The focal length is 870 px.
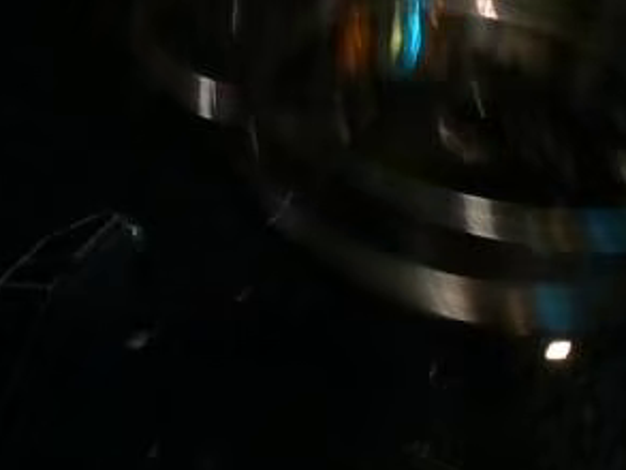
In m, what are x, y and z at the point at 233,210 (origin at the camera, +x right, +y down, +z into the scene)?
(-0.025, -0.009, 0.282)

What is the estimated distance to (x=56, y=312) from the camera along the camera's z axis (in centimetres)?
8.4

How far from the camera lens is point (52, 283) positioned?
8.6 centimetres

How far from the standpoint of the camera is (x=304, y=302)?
257mm

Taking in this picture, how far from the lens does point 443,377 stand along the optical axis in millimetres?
238

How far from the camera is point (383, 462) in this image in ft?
0.740

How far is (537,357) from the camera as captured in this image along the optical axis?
0.239 metres

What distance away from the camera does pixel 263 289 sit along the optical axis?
0.857 feet

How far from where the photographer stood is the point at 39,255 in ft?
0.309

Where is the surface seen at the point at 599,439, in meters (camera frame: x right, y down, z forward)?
(0.073, 0.051, 0.224)

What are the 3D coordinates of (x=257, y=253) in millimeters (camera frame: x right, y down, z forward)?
(-17, 5, 270)

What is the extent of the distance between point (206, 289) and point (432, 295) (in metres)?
0.071

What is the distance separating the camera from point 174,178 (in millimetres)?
292
